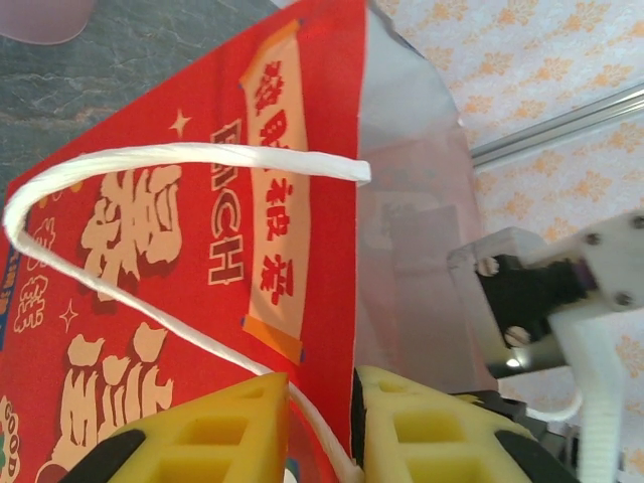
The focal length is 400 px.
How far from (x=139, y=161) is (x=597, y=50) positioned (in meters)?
0.737

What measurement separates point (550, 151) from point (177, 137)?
0.794 meters

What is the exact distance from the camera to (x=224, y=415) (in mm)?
71

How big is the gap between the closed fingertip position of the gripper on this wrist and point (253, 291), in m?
0.031

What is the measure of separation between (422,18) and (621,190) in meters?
0.432

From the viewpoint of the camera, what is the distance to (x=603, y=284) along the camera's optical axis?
0.299 feet

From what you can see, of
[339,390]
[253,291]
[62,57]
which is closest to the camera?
[339,390]

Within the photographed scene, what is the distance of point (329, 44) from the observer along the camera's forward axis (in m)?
0.097

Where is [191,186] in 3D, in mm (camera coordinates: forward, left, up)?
(133, 42, 19)

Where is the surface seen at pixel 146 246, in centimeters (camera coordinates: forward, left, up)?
(14.6, 6.3, -0.1)

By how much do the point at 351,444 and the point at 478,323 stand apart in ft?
0.186

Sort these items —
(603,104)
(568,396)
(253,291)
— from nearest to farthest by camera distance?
(253,291)
(568,396)
(603,104)

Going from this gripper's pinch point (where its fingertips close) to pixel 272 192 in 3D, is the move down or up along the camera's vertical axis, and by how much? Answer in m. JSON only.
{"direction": "up", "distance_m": 0.048}

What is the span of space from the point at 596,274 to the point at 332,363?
0.065 m

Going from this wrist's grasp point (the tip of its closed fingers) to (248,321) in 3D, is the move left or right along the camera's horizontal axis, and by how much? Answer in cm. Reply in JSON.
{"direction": "left", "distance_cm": 2.0}

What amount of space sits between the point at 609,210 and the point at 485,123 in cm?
26.4

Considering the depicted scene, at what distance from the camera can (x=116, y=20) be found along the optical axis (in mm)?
364

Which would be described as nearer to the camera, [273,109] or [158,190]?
[273,109]

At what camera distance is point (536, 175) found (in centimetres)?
75.8

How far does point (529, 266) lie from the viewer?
0.341 feet

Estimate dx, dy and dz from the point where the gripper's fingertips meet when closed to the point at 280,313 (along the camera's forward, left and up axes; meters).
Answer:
(0.004, 0.010, 0.017)

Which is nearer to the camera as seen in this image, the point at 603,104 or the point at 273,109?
the point at 273,109

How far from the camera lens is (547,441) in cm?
13.5

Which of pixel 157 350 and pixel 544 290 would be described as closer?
pixel 544 290

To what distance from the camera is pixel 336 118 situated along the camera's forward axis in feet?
0.298

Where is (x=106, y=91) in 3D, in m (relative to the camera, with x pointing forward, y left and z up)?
(0.343, 0.185, 0.132)

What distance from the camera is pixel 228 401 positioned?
2.90 inches
